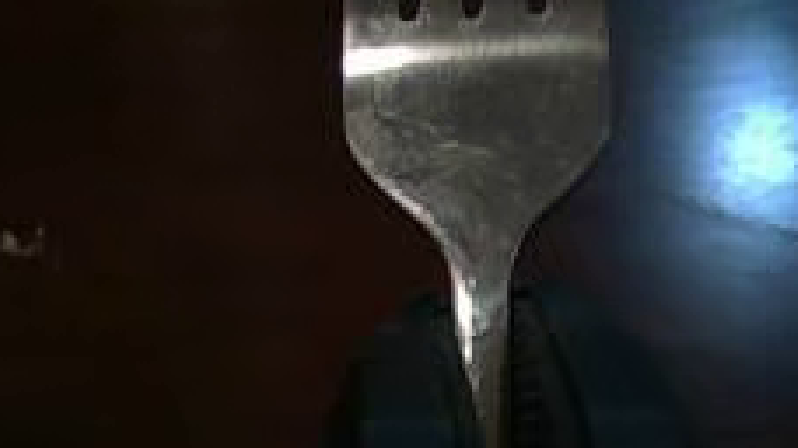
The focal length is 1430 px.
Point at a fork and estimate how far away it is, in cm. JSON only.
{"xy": [477, 106], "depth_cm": 12.1}
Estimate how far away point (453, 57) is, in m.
0.123
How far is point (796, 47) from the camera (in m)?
0.417
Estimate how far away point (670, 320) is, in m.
0.324
